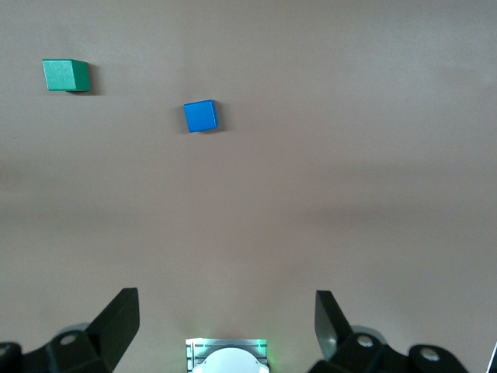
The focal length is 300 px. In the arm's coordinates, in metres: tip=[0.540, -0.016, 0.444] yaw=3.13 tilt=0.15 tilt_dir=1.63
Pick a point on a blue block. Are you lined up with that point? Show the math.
Blue block: pixel (200, 116)
Going straight down, the gripper lands at: (240, 159)
Offset right in the image ≈ -0.066 m
Offset up in the image ≈ 0.085 m
Image right, in the arm's axes = (cos(yaw), sin(yaw)) = (cos(3.13), sin(3.13)) = (-1.000, 0.012)
Image up, in the arm's axes = (-sin(yaw), cos(yaw)) = (-0.012, -1.000)
Move = offset right × image right + offset up × image up = -0.066 × (-1.000, 0.012) + 0.085 × (-0.012, -1.000) = (0.065, -0.086) m
Target = tip + move = (0.540, -0.016) + (0.065, -0.086) = (0.605, -0.102) m
Distance to move = √(0.065² + (-0.086)²) = 0.108 m
Lined up (within 0.02 m)? 0.108 ≥ 0.02, so no
